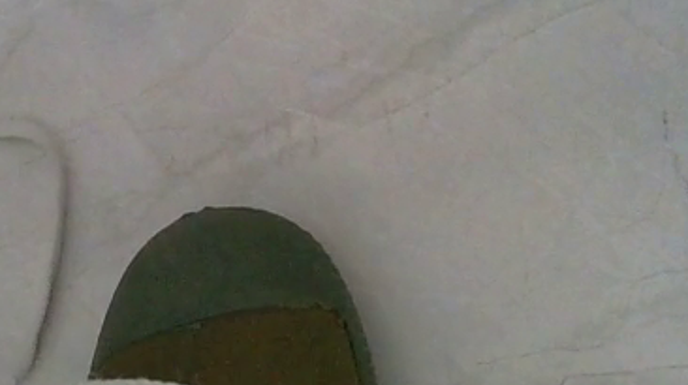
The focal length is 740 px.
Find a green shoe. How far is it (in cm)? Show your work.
Pixel: (234, 308)
Opposite edges: (125, 272), (373, 370)
Apparent span = sqrt((373 - 125)^2 + (370 - 272)^2) = 267 px
True span ≈ 8.7 cm
Depth = focal length * true span / apparent span = 740 * 8.7 / 267 = 24.1 cm
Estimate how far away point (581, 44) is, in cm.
23.8
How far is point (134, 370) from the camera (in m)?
0.232
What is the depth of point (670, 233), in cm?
21.7
